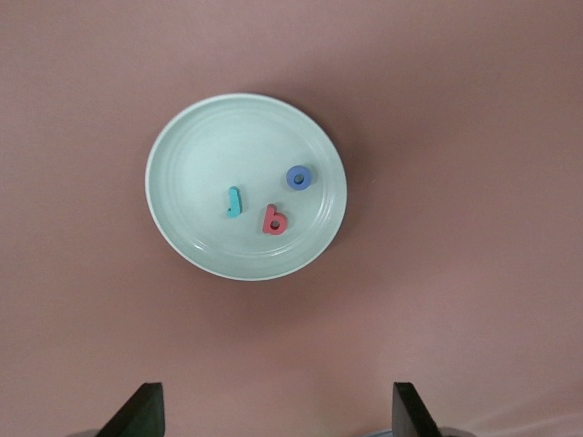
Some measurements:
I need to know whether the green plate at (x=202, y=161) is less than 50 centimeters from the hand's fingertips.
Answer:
yes
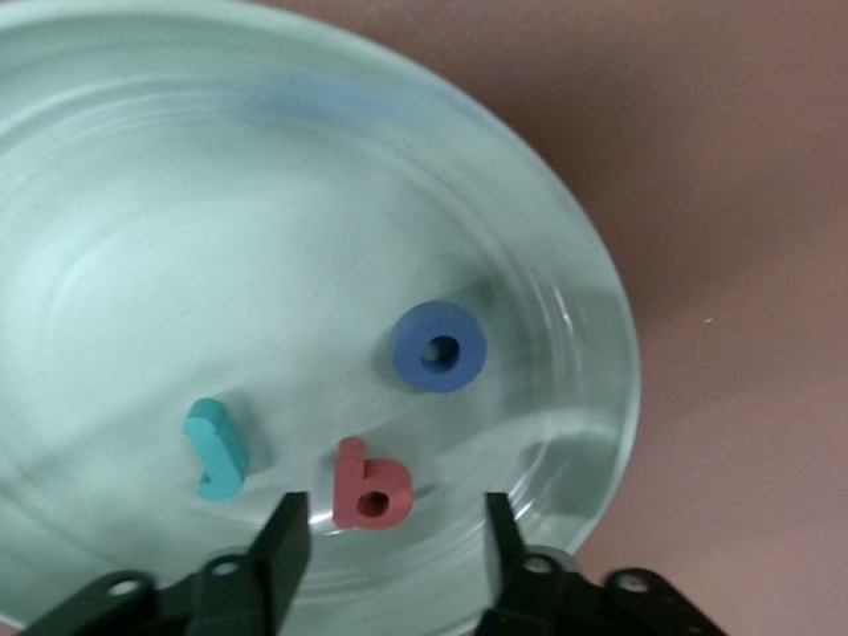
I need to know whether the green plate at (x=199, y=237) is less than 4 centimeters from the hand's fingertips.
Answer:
no
